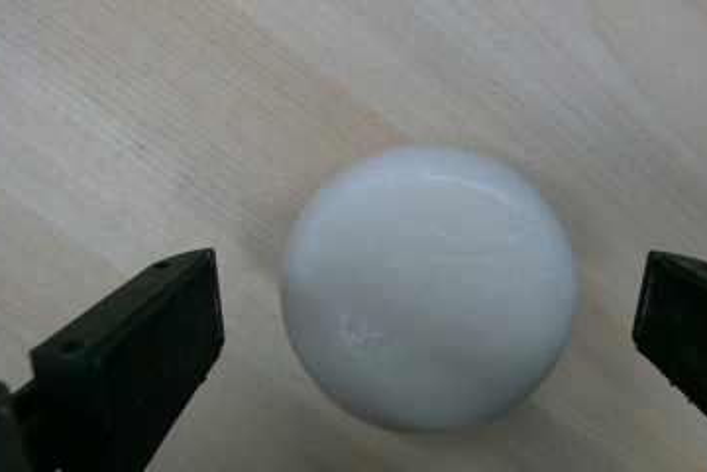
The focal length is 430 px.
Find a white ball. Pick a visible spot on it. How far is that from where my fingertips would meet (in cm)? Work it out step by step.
Where the fingertips would meet: at (423, 260), depth ≈ 11.2 cm
White ball: at (427, 288), depth ≈ 9.5 cm
Ahead = object depth - fingertip depth = 9.5 - 11.2 = -1.7 cm
Right of the fingertips ≈ -0.1 cm
Down from the fingertips ≈ 0.5 cm
Distance = sqrt(ahead^2 + right^2 + down^2) = sqrt((-1.7)^2 + (-0.1)^2 + 0.5^2) = 1.8 cm
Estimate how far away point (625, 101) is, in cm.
11.9
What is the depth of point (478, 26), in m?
0.12
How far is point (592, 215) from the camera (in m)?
0.12
